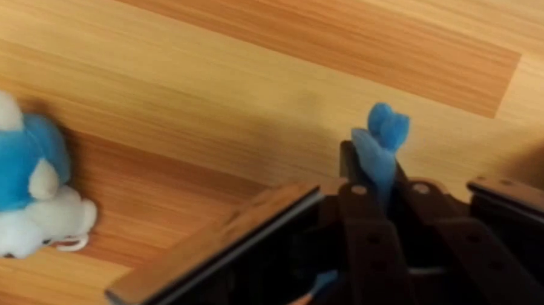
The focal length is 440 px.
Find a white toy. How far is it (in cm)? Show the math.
Location: (19, 204)
Edge pixels: (0, 91), (34, 252)
Apparent span = √((34 - 0)² + (252 - 91)²) = 165 px
Actual span ≈ 6.6 cm
Distance = focal length × actual span / apparent span = 440 × 6.6 / 165 = 17.6 cm
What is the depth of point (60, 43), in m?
0.19
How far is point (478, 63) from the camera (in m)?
0.20
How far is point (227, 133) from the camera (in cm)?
20.5
